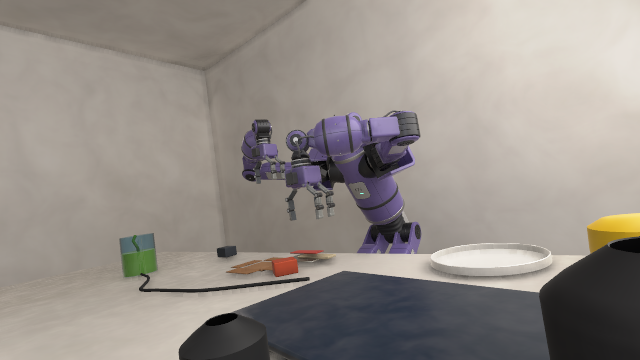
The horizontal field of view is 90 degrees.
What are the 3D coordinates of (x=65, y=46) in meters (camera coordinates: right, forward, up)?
(-2.184, 2.754, 1.146)

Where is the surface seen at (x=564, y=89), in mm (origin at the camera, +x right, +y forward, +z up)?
(1229, 1613, 455)

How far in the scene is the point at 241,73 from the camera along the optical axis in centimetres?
330.0

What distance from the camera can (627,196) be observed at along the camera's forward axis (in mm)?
1485

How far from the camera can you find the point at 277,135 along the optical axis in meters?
2.997

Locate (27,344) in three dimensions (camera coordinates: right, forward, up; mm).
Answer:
(-599, 657, -337)

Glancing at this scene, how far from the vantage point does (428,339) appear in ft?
1.356

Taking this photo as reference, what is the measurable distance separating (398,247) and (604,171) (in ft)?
3.429

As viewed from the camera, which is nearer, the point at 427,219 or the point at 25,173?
the point at 427,219

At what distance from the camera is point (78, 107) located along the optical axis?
108.75 inches

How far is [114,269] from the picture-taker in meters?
1.606

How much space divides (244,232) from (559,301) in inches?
134.38

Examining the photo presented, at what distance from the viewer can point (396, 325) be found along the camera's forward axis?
1.536 ft

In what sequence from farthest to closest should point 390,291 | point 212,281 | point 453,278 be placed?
point 212,281 > point 453,278 > point 390,291

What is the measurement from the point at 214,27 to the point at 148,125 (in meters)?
1.158

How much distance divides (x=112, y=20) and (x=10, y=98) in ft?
3.164

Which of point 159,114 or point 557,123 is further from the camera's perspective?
point 159,114

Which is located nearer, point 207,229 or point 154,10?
point 154,10

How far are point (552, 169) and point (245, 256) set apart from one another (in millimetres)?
1602

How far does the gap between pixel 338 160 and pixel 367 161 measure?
0.138 meters

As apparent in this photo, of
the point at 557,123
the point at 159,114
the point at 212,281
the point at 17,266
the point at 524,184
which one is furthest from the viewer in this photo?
the point at 159,114

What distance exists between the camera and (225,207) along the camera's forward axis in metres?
3.611

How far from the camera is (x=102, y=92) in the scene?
9.571ft
